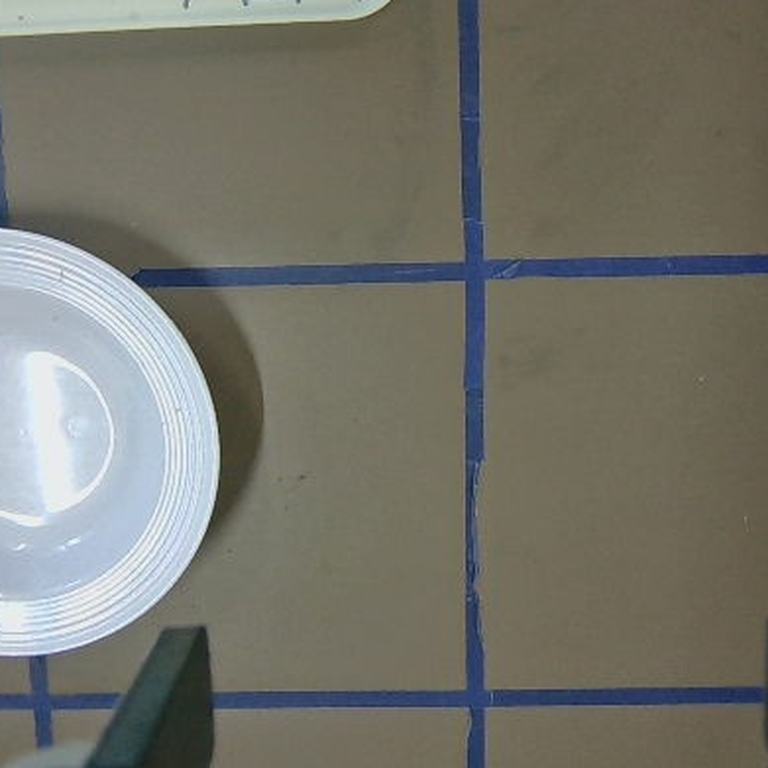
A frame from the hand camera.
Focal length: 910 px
Must the end effector translate rightward to align with the round plate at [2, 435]? True or false? -> False
Along the approach vector, what's the offset from the TCP to the round plate? (in centimeters) No need to be exact. Digits only. -> 32
